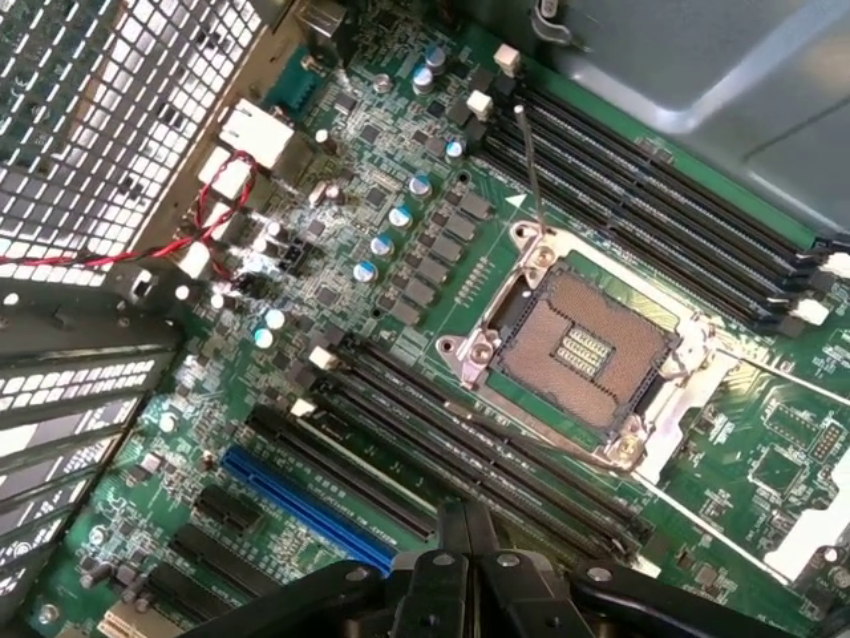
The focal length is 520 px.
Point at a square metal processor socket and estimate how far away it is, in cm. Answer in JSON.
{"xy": [586, 352], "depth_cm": 21.3}
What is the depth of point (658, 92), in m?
0.20
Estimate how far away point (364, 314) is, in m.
0.22
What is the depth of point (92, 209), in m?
0.16
